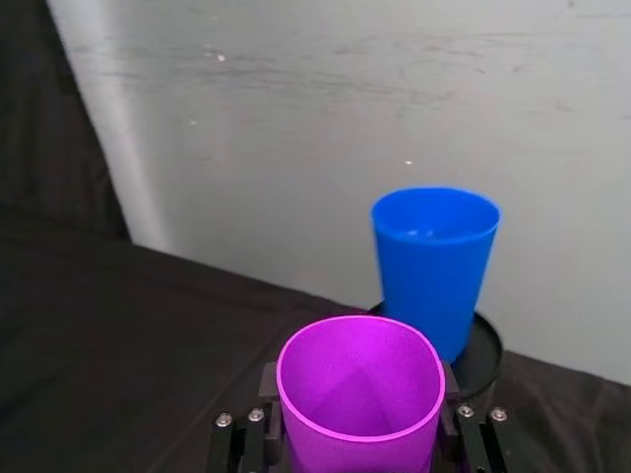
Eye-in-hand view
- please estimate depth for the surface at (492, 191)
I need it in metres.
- roughly 0.63 metres
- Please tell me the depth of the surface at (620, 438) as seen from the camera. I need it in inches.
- roughly 12 inches
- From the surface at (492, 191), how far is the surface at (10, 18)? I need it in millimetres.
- roughly 771 millimetres
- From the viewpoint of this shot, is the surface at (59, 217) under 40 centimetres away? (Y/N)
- N
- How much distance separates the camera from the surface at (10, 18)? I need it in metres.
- roughly 0.71 metres
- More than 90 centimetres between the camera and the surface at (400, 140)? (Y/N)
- N
